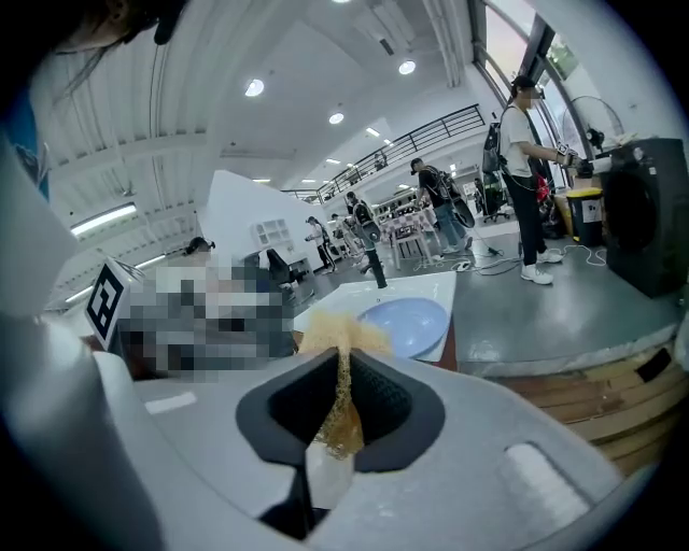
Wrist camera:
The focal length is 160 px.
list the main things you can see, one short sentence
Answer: There's a gripper holding something tan and bristly, a blue plate, a bin with a yellow rim, a big black front-loading machine, chairs and several people.
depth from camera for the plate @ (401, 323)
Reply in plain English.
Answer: Along the camera's viewing axis, the plate @ (401, 323) is 399 millimeters out.
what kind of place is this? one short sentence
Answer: It's a large, bright indoor workspace with a high white ceiling, a grey floor and a railed upper level.
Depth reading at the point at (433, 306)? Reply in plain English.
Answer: The estimated depth of the point at (433, 306) from the camera is 368 millimeters.
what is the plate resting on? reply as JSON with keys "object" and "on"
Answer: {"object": "plate", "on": "white tabletop"}
